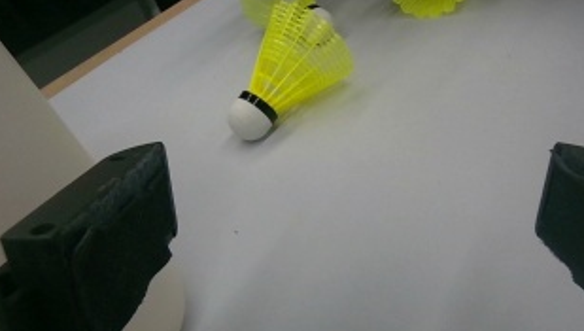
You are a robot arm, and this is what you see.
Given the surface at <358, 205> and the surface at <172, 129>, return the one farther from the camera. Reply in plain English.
The surface at <172, 129> lies farther out.
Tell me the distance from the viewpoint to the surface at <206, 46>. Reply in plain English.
About 39.4 cm from the camera.
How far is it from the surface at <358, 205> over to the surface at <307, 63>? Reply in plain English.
Approximately 10.0 cm.
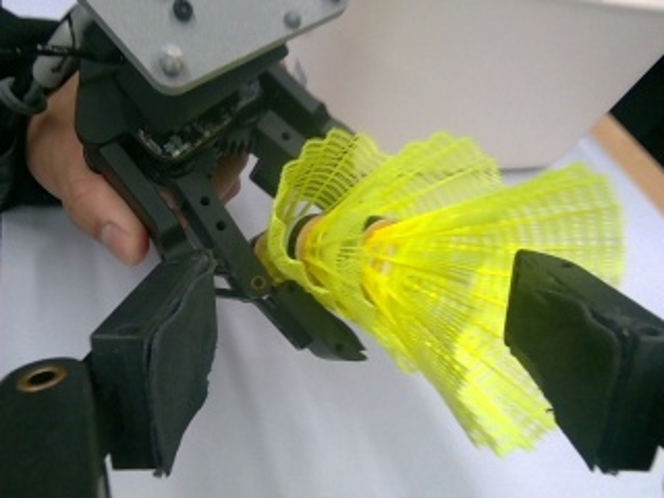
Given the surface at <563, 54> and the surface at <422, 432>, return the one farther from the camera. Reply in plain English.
The surface at <563, 54> lies farther out.
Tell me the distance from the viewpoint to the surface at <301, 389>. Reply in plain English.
About 22.7 cm from the camera.
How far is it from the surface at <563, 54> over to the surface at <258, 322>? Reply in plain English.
Approximately 24.4 cm.
